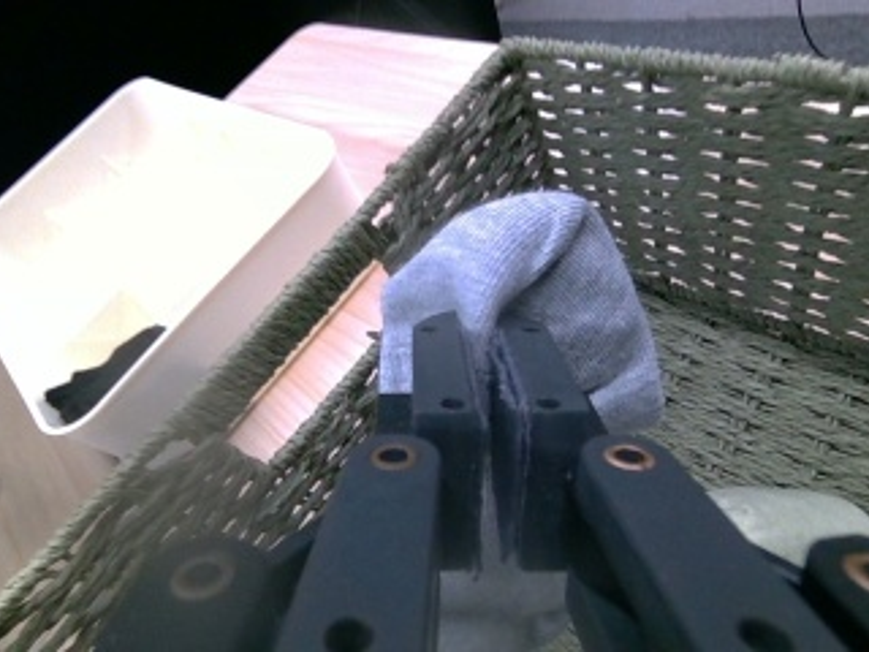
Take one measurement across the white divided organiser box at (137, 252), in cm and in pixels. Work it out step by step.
True size ~ 20.0 cm
Endpoints: (10, 380), (274, 117)
Size in pixels = sqrt((274 - 10)**2 + (380 - 117)**2) = 373 px
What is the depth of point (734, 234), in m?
0.21
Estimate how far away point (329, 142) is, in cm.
30.1
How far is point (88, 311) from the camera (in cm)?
43.8
